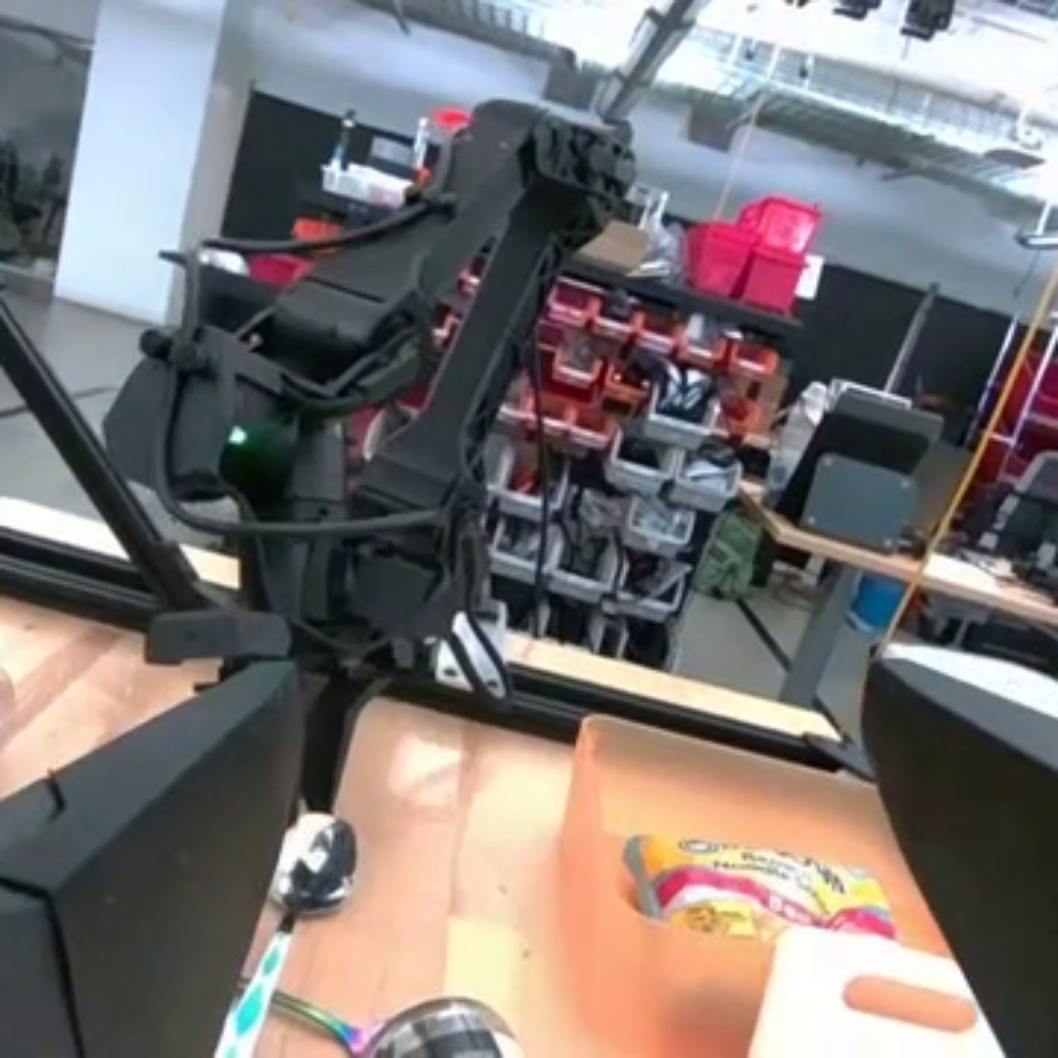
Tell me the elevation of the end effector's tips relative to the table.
I'd estimate 25.2cm.
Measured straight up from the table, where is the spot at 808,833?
It's 3.0cm up.
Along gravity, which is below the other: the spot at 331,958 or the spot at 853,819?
It's the spot at 331,958.
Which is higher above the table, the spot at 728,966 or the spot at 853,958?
The spot at 853,958 is higher.
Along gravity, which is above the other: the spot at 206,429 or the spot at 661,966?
The spot at 206,429 is higher.
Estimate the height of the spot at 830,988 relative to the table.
Its height is 7.0cm.
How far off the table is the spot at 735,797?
It's 4.0cm up.
